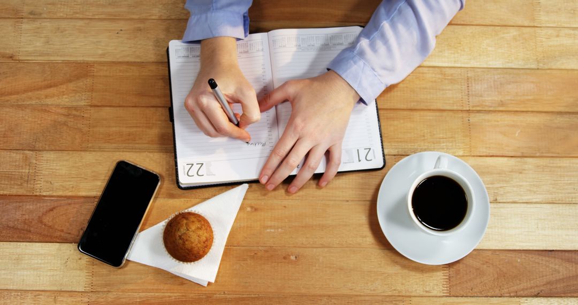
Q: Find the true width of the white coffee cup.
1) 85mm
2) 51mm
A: 1
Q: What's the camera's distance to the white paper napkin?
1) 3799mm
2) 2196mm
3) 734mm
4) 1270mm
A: 3
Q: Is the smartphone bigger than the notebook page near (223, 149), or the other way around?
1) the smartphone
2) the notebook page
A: 2
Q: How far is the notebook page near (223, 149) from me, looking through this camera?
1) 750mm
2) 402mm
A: 1
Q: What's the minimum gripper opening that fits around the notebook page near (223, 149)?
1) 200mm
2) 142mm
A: 2
